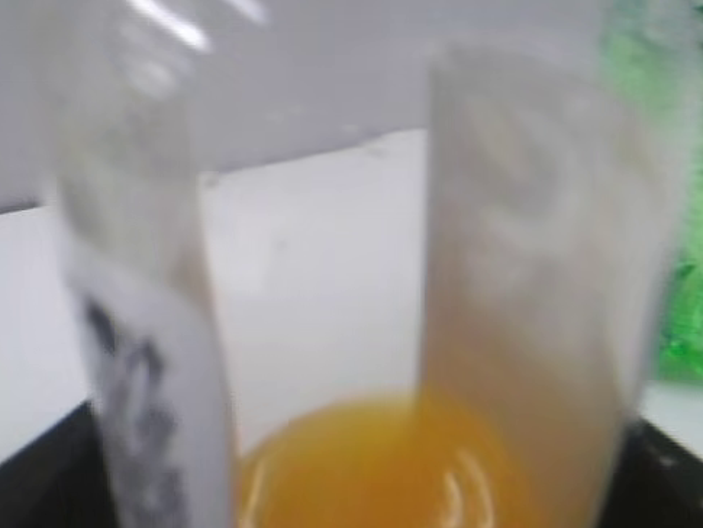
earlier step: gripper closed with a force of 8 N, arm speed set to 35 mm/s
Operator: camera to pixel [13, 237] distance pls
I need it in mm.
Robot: The depth at pixel [13, 237] is 256 millimetres.
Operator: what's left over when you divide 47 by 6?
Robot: the remainder is 5.
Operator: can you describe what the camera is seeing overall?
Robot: it's a blurry close-up with two tall, see-through whitish shapes, the left one carrying a white patch with dark markings. a shiny, rounded orange shape sits at the bottom between them, and something green shows on the right. behind them is a white surface with a grey area above it, and there are dark shapes in the bottom corners.
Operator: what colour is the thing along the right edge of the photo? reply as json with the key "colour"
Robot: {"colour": "green"}
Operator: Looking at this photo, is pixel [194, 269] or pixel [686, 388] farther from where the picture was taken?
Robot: In this photo, of pixel [194, 269] and pixel [686, 388], the more distant one is pixel [194, 269].
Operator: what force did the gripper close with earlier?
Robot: the gripper closed with a force of 8 N.
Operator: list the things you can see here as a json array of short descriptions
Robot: ["tall see-through shape with a white patch and dark markings", "tall cloudy see-through shape", "rounded shiny orange shape", "green thing on the right", "white surface", "grey background", "dark shapes in the bottom corners"]
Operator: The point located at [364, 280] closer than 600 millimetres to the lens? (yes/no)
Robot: yes
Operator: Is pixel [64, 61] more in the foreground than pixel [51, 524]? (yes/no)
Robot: no
